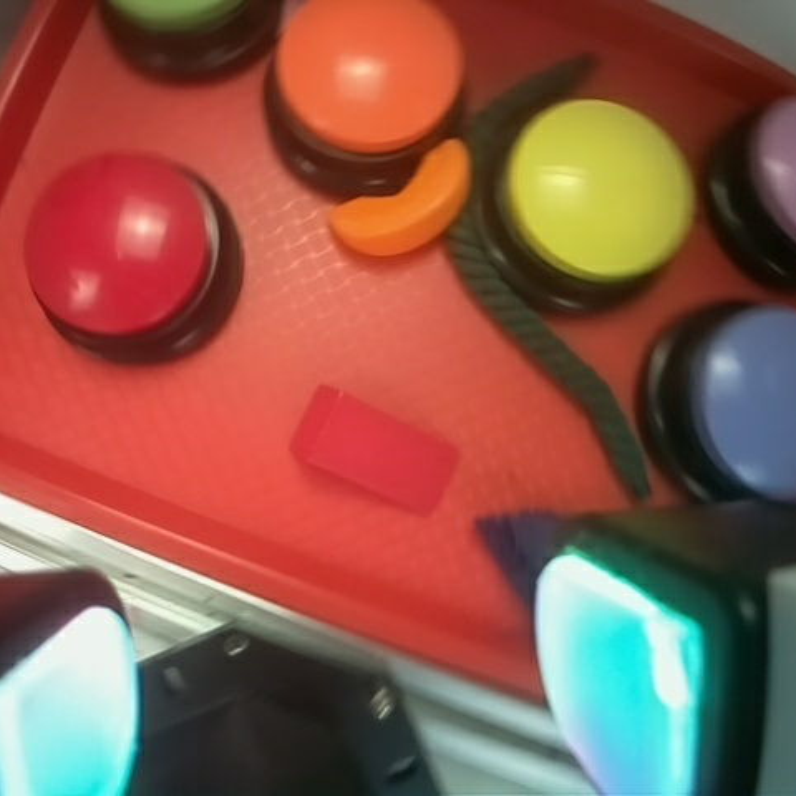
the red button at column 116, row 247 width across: 7.0 centimetres
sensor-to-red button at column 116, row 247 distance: 19.7 centimetres
